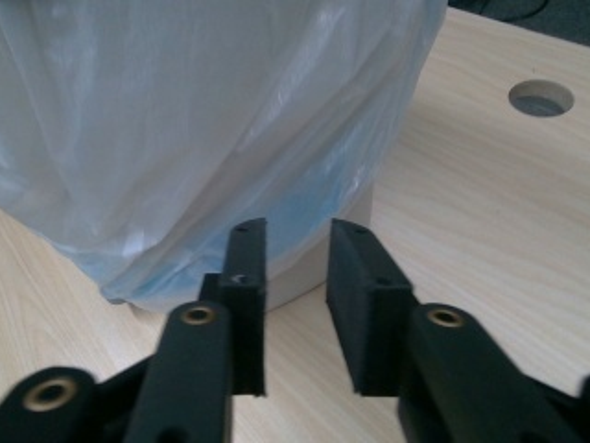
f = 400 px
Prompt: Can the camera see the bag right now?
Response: yes

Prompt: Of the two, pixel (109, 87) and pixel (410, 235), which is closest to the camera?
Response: Pixel (109, 87), it seems.

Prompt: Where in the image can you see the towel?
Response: This photo doesn't show any towel.

